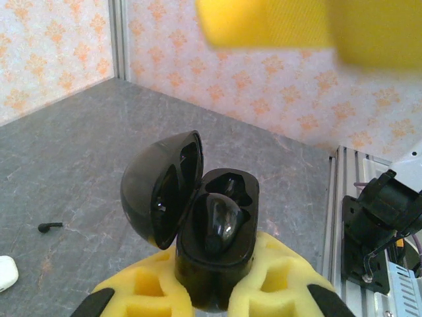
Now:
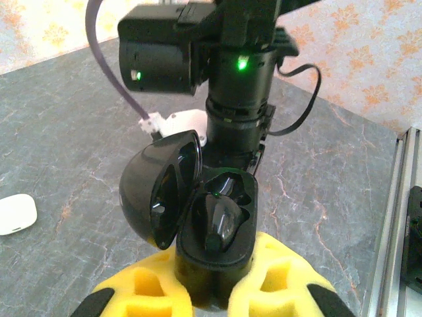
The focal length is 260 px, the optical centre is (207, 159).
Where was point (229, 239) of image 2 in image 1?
on the gripper
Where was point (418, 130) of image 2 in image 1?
[345, 147]
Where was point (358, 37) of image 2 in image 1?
[285, 78]
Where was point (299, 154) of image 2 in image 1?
hidden
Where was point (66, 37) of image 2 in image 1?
[28, 100]
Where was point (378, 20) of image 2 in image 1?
[297, 65]
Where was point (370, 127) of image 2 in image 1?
[307, 150]
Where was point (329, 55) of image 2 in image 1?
[265, 94]
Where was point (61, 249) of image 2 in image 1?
[45, 301]
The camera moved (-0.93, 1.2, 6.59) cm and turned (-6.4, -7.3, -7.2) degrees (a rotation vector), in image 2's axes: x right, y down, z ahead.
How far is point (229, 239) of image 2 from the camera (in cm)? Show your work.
In image 1: it moves with the camera, so can't triangulate
Depth: about 6.2 cm
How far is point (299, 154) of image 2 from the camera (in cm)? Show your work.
In image 1: hidden, so can't triangulate
Depth: about 47.1 cm
